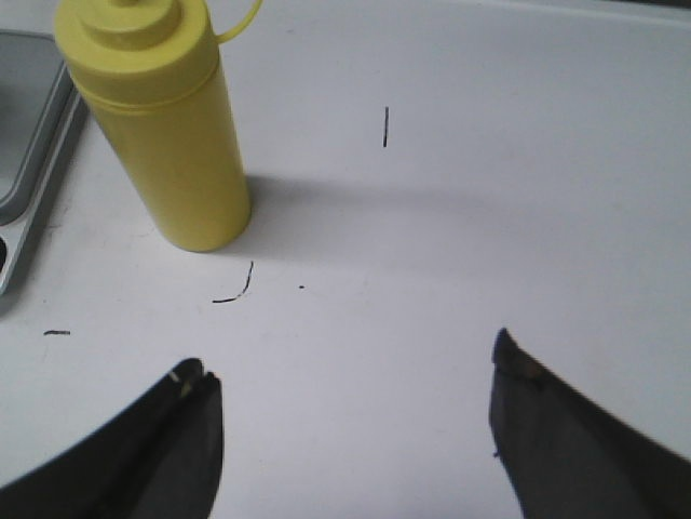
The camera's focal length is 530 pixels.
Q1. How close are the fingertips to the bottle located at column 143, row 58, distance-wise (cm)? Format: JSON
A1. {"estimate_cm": 16.0}

